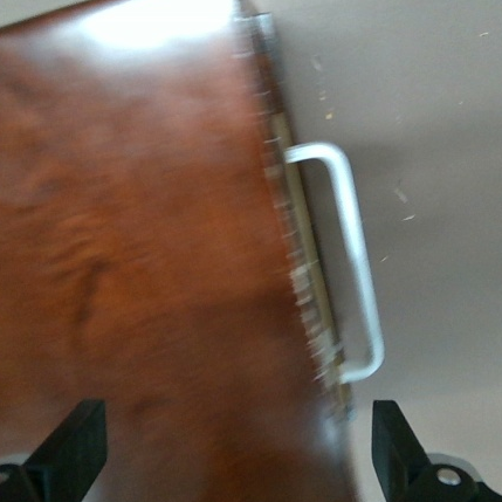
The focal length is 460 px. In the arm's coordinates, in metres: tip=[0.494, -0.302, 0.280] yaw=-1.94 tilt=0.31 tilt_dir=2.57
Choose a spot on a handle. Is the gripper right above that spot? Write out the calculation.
Handle: at (328, 152)
Spot straight below the gripper: (257, 301)
Error right in the image ≈ 0.038 m
Error up in the image ≈ 0.066 m
Image right, in the arm's axes = (cos(yaw), sin(yaw)) = (cos(-1.94), sin(-1.94)) = (-0.361, -0.933)
Image up, in the arm's axes = (-sin(yaw), cos(yaw)) = (0.933, -0.361)
Move = error right · image right + error up · image up = 0.038 · (-0.361, -0.933) + 0.066 · (0.933, -0.361) = (0.048, -0.059) m
Goal = tip + move = (0.494, -0.302) + (0.048, -0.059) = (0.542, -0.361) m
Length of the move = √(0.048² + (-0.059)²) = 0.076 m
Lined up (within 0.02 m)? 0.076 ≥ 0.02, so no
